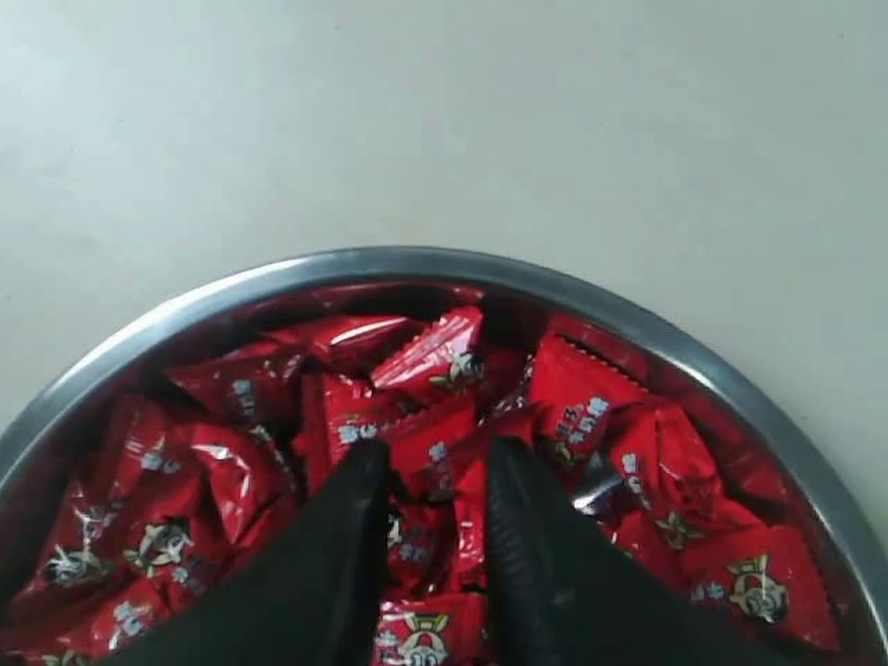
Q: What is the full left/right, up/down, forward/back move of the jaws toward the bowl @ [411, 280]? [mm] No need to be exact.
A: Move the gripper 6 mm to the left, 20 mm up and 52 mm forward.
Q: Would the gripper still be short of the red candy @ [244, 387] after advancing 30 mm in the direction it points? (yes/no)
A: yes
Q: does the tool need to go right to center on the red candy @ [244, 387]
(yes/no)
A: no
